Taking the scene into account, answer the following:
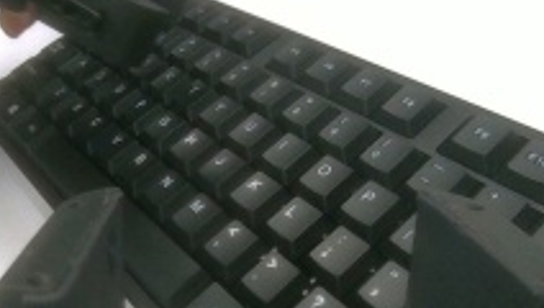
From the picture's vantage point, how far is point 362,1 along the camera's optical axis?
28.5 centimetres

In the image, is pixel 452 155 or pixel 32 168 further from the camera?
pixel 32 168

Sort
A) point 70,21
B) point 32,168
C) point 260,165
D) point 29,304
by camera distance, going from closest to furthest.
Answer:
point 29,304
point 70,21
point 260,165
point 32,168

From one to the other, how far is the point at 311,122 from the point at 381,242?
0.184 ft

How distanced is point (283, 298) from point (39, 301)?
4.11 inches

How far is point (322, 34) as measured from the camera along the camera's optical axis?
27.3cm

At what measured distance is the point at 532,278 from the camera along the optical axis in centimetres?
7.2

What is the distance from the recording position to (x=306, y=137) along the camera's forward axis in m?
0.203

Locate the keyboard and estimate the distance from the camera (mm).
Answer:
(291,175), 191 mm

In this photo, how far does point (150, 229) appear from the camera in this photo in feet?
0.612

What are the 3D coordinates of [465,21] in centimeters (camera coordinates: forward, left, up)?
(25.6, -8.3, 5.7)

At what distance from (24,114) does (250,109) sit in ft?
0.372

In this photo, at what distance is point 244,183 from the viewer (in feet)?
0.624

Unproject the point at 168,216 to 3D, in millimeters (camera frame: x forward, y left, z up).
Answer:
(192, 37, -22)

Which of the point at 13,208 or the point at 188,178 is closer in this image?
the point at 188,178

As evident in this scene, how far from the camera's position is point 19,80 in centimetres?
27.7

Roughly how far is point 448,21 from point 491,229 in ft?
0.633

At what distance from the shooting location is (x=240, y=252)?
0.170m
